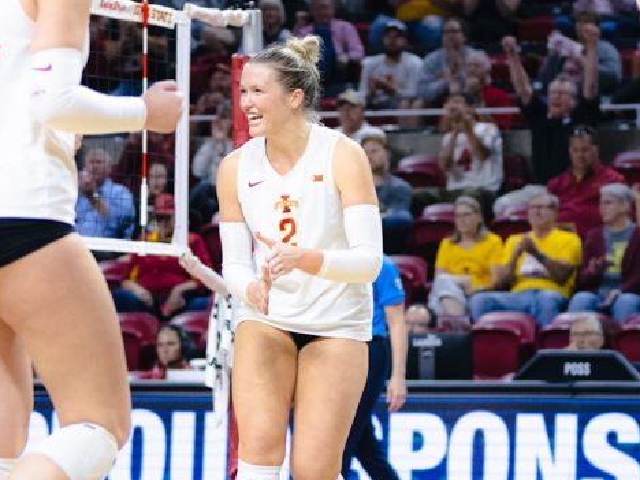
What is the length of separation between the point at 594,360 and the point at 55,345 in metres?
7.47

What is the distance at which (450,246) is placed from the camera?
13967 millimetres

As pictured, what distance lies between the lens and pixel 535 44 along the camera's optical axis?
1644 cm

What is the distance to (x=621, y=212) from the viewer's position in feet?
44.5

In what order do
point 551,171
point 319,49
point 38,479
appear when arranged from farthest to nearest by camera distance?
point 551,171
point 319,49
point 38,479

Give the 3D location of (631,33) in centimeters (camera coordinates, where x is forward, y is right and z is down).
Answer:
(1648, 256, -170)

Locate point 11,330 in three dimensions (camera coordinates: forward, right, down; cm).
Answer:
(486, -74, 22)

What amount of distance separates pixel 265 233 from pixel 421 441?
5576 mm

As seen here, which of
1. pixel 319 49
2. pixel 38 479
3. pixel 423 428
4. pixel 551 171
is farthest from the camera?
pixel 551 171

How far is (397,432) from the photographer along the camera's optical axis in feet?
39.8

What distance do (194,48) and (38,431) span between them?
6.09 m

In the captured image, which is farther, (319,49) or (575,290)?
(575,290)

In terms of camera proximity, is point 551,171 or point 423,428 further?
point 551,171

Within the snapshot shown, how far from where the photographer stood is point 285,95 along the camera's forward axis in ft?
21.7

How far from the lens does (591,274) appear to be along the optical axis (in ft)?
44.4

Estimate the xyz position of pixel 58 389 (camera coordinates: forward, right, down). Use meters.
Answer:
(4.64, -0.60, 0.34)

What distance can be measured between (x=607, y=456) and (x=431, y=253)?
3.46m

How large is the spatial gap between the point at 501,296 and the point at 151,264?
290cm

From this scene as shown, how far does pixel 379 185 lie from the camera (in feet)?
47.9

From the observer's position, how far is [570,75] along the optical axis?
50.7 ft

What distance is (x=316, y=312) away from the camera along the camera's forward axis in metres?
6.57

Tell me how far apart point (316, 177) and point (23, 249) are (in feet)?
7.31

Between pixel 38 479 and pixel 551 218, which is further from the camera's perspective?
pixel 551 218
